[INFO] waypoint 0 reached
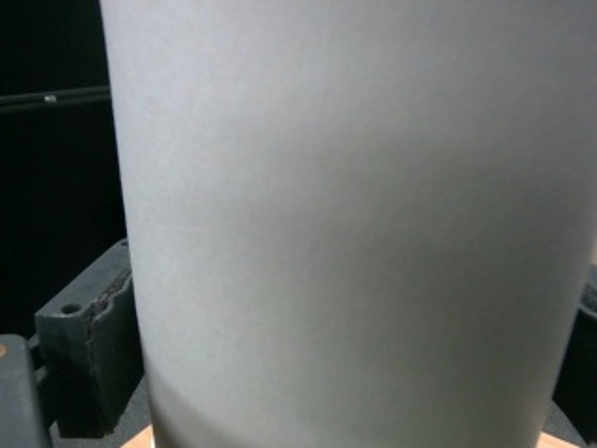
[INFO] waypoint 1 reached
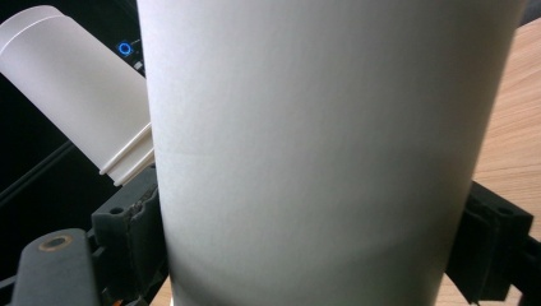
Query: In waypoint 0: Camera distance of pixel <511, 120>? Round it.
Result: 4 cm
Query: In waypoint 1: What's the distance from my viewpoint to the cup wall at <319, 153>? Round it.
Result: 5 cm
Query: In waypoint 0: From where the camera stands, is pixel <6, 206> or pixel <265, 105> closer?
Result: Pixel <265, 105>
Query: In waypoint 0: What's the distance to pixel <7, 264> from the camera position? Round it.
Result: 109 cm
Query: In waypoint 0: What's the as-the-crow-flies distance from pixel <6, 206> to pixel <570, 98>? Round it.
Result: 129 cm
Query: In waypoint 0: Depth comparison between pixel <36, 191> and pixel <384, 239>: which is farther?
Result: Pixel <36, 191>
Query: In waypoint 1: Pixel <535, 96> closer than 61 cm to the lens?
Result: Yes
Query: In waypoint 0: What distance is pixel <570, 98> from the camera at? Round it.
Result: 4 cm
